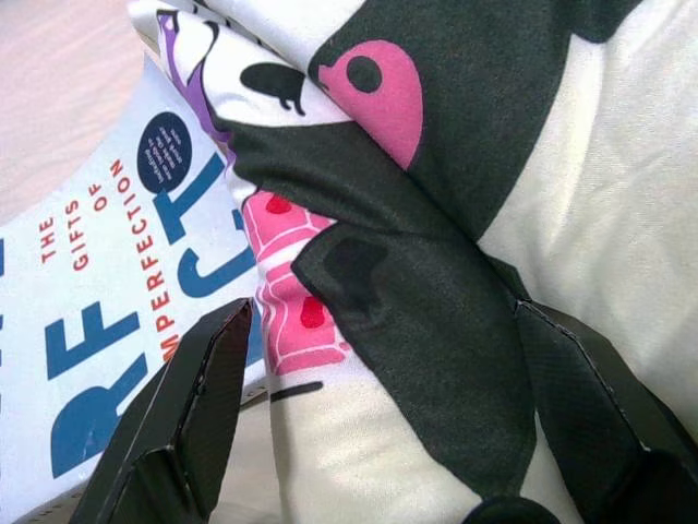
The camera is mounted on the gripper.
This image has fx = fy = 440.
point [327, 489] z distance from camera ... 3.5in
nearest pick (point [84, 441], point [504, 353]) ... Point [504, 353]
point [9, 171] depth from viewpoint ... 12.7in
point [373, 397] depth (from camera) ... 3.6in
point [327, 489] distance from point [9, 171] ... 14.0in
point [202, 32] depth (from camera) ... 5.4in
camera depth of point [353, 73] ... 4.0in
